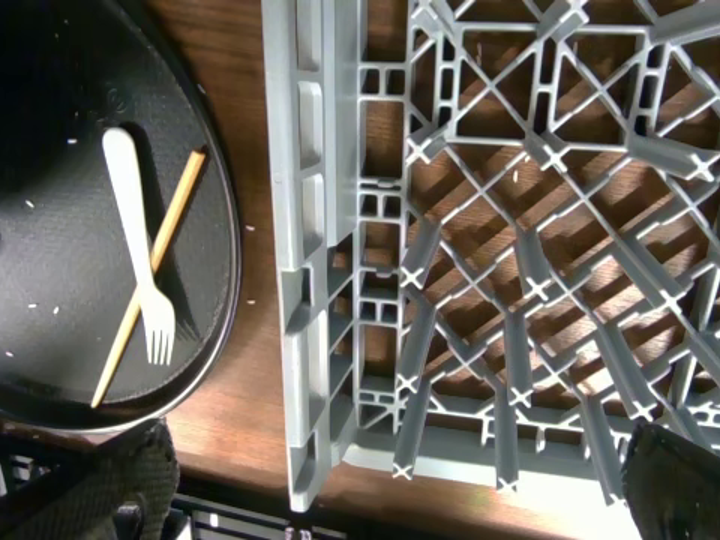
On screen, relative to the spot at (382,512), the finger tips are higher.
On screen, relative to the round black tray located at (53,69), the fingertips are lower.
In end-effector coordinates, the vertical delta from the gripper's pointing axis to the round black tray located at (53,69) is 2.3 inches up.
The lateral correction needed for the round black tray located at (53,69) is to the left.
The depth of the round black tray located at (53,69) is 11.9 inches.
